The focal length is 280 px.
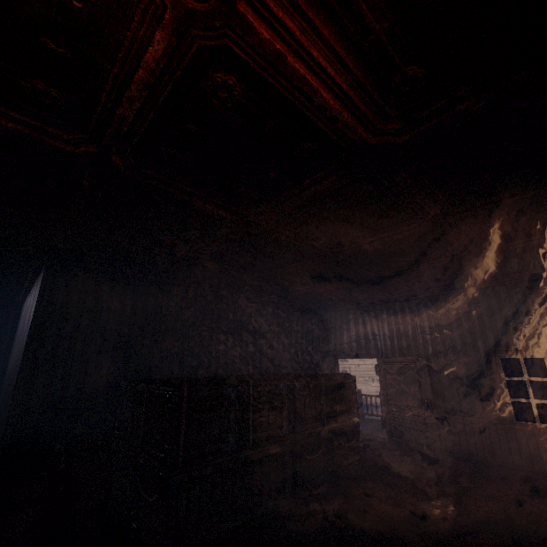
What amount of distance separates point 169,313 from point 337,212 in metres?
4.20

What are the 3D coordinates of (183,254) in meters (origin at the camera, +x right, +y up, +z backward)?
(-1.63, 0.33, -5.12)

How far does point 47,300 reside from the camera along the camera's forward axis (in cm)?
467

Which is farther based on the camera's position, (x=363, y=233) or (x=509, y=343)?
(x=509, y=343)

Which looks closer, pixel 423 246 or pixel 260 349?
pixel 423 246

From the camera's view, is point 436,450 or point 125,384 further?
point 436,450

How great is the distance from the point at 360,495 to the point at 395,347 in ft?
14.1

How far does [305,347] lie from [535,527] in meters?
5.72

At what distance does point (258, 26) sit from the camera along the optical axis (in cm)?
166

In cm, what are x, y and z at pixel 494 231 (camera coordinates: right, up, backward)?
(336, 64, -432)

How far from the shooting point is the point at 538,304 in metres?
6.12

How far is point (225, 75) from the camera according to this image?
194 centimetres

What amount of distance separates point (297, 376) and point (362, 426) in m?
6.14

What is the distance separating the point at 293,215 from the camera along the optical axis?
379 centimetres

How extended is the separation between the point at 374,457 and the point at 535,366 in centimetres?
1586

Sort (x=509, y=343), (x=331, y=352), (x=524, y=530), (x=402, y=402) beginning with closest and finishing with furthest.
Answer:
(x=524, y=530) < (x=509, y=343) < (x=402, y=402) < (x=331, y=352)

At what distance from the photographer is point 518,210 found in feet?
12.3

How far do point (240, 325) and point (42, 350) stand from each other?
3.99 metres

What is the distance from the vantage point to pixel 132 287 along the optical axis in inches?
222

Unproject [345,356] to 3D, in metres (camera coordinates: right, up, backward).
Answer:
(2.32, -2.66, -9.07)

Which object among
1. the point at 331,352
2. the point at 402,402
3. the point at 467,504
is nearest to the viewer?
the point at 467,504

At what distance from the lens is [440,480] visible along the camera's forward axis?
5.23 m

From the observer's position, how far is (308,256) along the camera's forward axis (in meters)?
5.27
